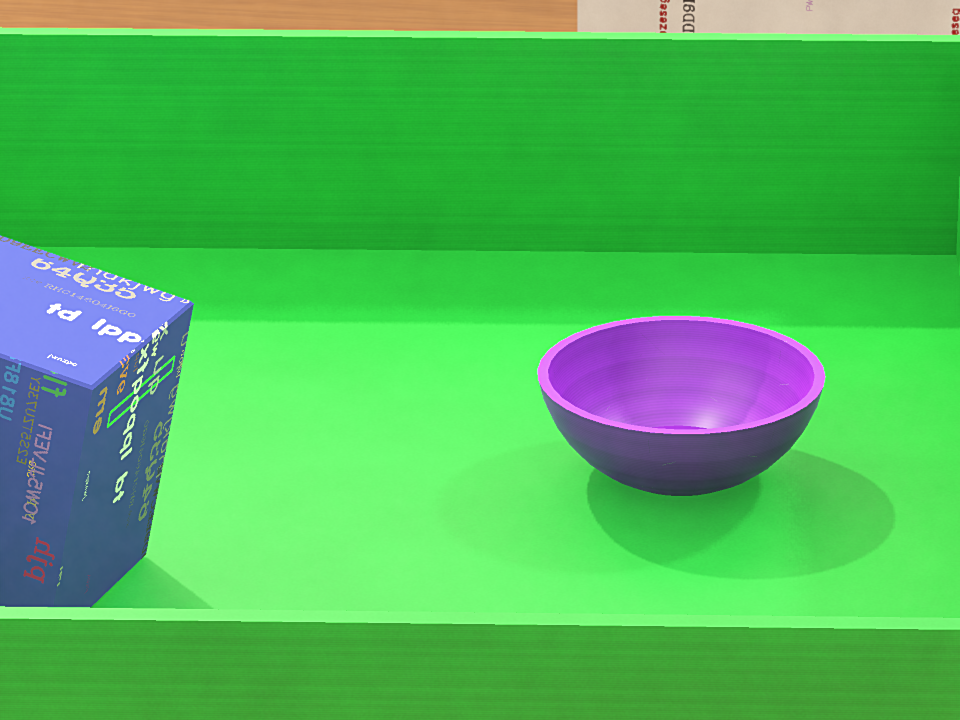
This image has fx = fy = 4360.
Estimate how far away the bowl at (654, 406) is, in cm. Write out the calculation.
Actual span ≈ 7.5 cm
Endpoints: (547, 406), (816, 406)
Span in the image = 816 - 547 = 269 px
Distance from the camera = focal length × actual span / span in the image = 4360 × 7.5 / 269 = 121.6 cm
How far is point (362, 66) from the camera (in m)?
1.366
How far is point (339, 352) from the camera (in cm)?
131.8
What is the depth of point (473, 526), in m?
1.209
